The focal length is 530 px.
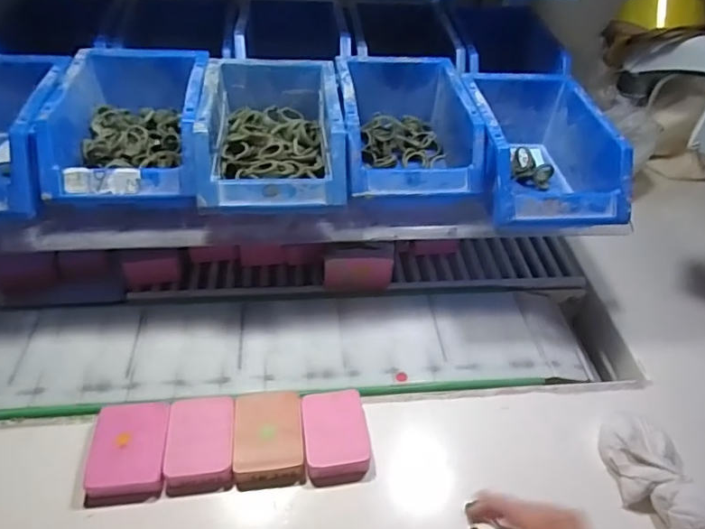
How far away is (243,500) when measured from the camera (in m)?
0.41

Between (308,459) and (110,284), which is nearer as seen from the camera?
(308,459)

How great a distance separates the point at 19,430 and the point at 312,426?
239 mm

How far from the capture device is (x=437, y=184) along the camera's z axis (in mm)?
478

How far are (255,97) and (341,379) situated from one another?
0.30m

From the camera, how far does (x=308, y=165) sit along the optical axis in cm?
50.6

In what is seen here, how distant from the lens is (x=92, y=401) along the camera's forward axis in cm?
45.5

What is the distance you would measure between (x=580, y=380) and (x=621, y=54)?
0.48 m

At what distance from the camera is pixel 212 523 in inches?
15.37

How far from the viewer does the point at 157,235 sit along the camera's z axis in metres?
0.46

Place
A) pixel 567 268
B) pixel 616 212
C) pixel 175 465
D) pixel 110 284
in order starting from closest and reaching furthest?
pixel 175 465
pixel 616 212
pixel 110 284
pixel 567 268

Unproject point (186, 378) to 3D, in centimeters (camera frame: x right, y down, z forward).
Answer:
(-14.5, 10.1, 47.2)

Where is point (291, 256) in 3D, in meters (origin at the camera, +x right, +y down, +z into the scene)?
(-0.067, -0.008, 0.597)

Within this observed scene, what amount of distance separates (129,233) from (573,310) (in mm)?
465

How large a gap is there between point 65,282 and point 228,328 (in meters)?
0.18

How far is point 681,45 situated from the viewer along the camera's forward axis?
632 millimetres

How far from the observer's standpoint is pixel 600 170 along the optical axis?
1.619ft

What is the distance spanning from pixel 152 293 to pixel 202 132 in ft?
0.67

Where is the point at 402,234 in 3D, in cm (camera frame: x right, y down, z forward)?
(4.6, -2.7, 48.9)

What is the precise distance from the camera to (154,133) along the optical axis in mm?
534

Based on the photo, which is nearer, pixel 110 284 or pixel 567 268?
pixel 110 284

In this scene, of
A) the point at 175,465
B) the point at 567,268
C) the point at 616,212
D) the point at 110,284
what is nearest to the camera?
the point at 175,465

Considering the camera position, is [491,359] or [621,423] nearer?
[621,423]
